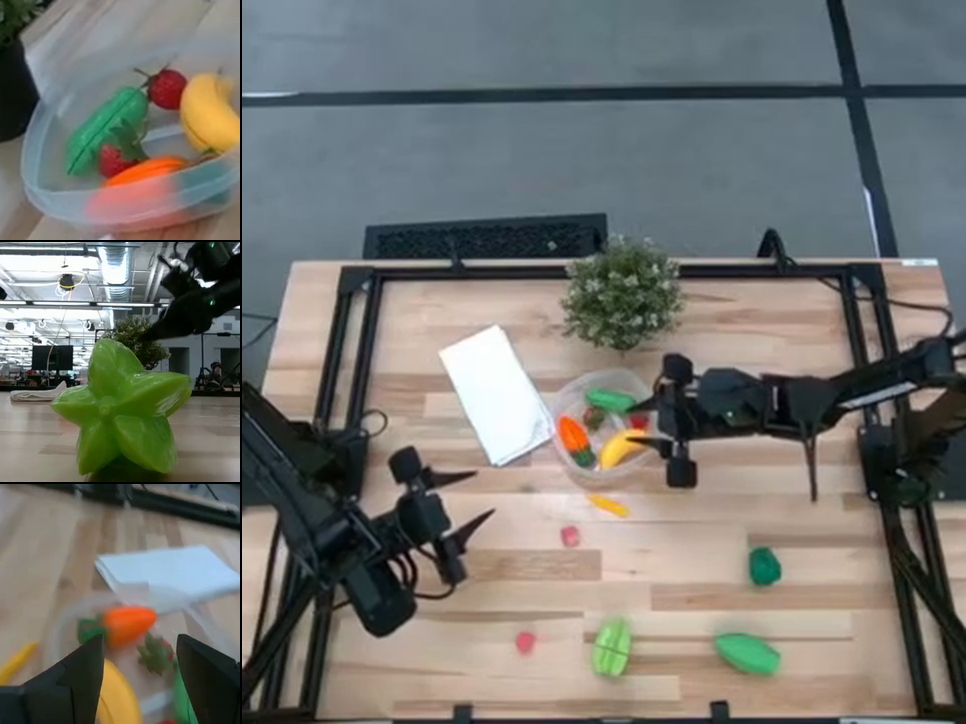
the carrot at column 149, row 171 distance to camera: 30.6 centimetres.
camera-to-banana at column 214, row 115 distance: 33.6 centimetres.
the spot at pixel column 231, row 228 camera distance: 30.7 centimetres.
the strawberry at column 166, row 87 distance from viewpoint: 39.6 centimetres.
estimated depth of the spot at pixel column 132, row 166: 34.4 centimetres.
